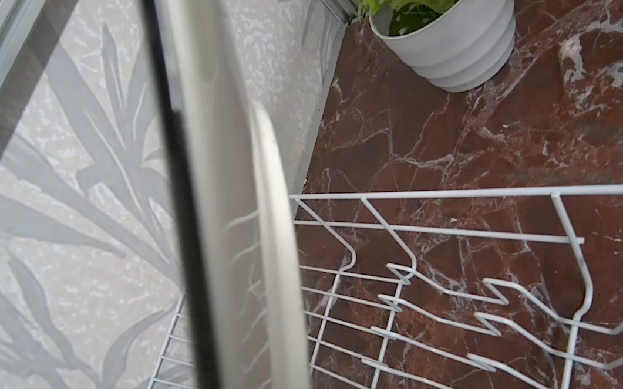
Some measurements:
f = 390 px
foreground pick, the surface at [613, 259] vs the surface at [167, 321] = the surface at [613, 259]
farthest of the surface at [403, 313] and the surface at [619, 289] = the surface at [403, 313]
the surface at [353, 266]/the surface at [7, 68] farther from lens = the surface at [353, 266]
the surface at [619, 289] → the surface at [113, 128] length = 50.4 centimeters
the surface at [113, 128] observed depth = 45.7 centimeters
